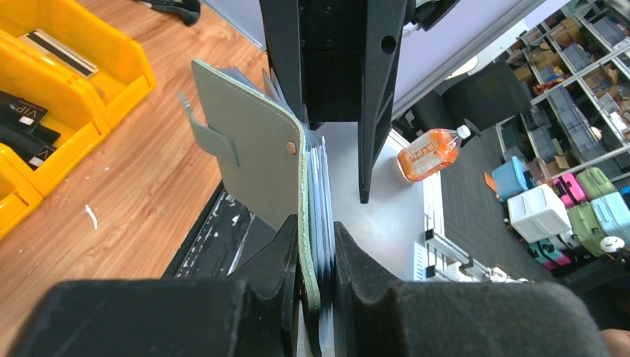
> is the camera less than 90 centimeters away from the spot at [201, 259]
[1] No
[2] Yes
[2]
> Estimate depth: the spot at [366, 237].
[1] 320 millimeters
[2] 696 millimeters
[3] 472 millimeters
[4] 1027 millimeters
[2]
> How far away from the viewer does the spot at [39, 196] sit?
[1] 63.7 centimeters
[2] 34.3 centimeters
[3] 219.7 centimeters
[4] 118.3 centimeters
[2]
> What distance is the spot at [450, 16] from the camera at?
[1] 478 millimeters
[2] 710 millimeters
[2]
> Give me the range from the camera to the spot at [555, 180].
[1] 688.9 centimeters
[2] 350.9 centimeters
[2]
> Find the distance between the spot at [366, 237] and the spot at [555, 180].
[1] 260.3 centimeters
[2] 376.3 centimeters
[2]
